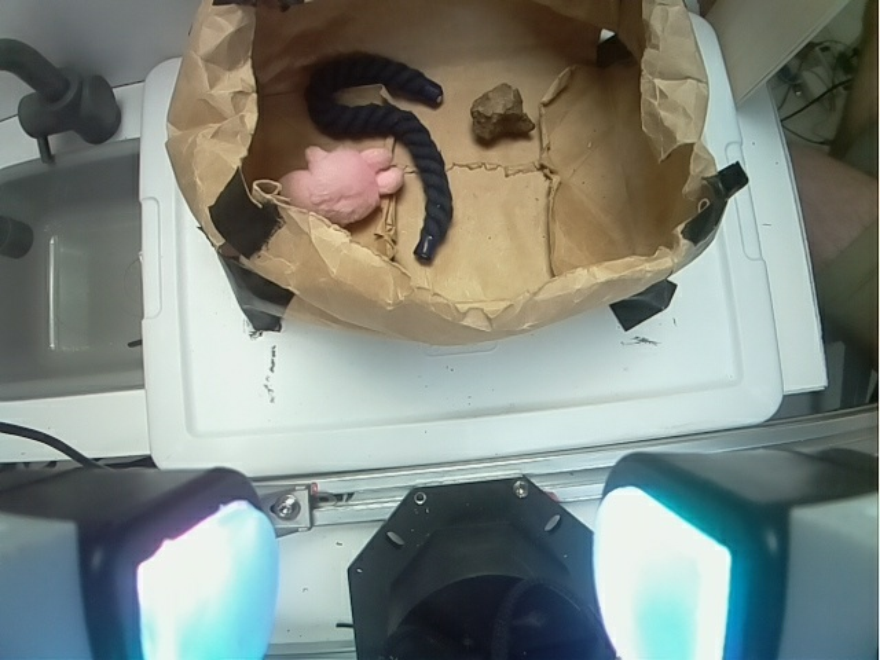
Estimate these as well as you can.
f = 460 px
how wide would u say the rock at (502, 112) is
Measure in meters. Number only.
0.032

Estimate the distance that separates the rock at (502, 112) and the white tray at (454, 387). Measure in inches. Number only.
6.7

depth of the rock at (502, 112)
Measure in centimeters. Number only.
27.1

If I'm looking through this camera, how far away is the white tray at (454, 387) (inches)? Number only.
11.3

